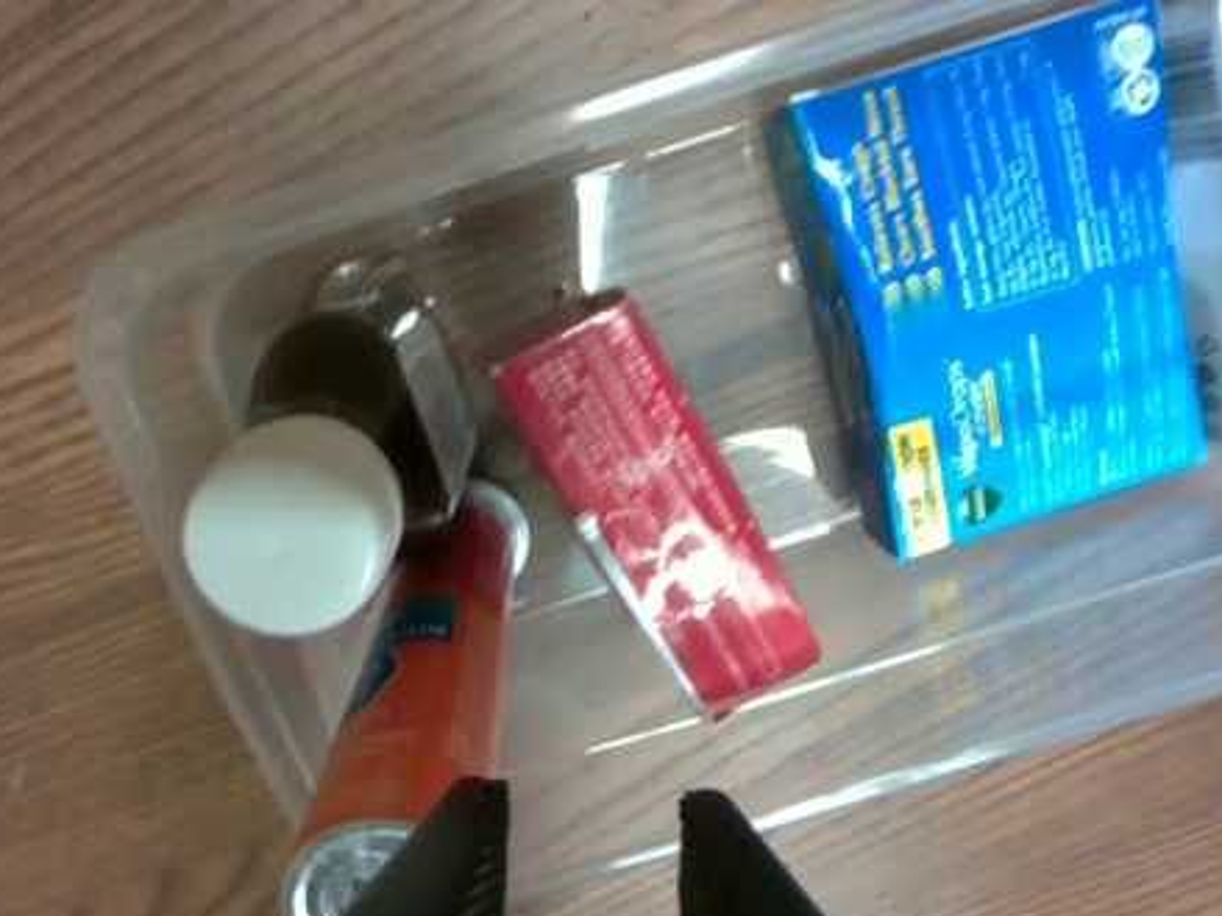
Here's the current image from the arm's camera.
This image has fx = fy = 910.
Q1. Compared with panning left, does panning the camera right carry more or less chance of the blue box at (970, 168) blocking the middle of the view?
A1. More

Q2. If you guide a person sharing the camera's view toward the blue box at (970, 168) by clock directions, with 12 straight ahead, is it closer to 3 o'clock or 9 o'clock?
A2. 3 o'clock

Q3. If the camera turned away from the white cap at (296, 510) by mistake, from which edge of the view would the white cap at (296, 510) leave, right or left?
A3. Left

